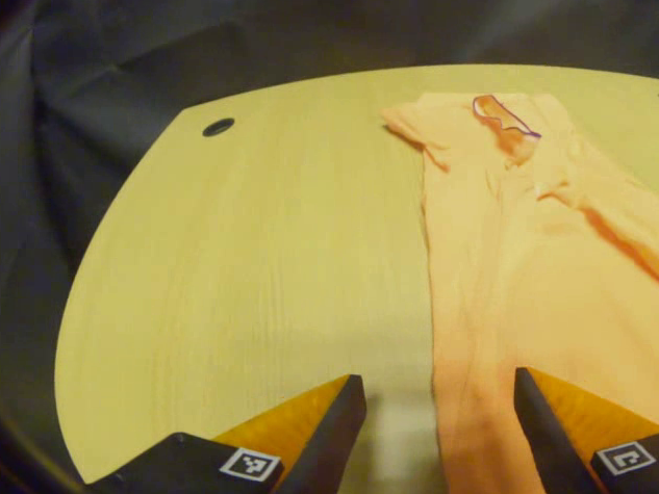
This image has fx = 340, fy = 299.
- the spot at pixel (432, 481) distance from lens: 14.8 cm
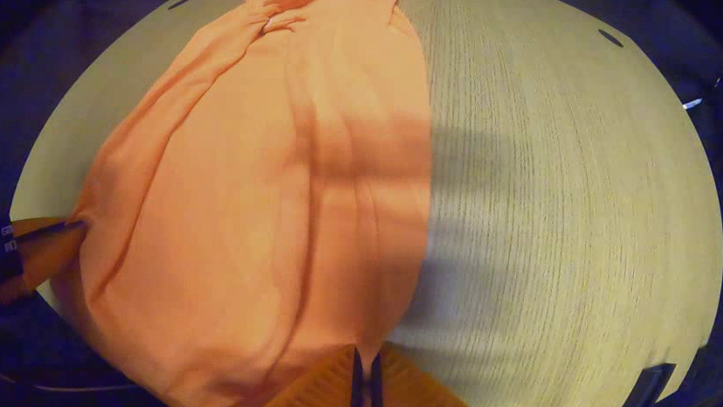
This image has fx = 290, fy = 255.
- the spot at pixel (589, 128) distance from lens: 15.6 cm
